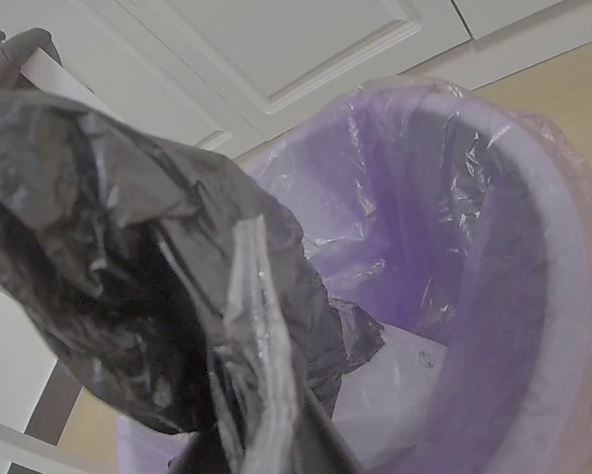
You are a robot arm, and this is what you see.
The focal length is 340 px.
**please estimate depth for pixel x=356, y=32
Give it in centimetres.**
43.5

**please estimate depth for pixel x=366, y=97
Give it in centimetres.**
17.2

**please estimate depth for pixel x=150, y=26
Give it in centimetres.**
47.7

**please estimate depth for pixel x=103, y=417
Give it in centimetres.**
68.0

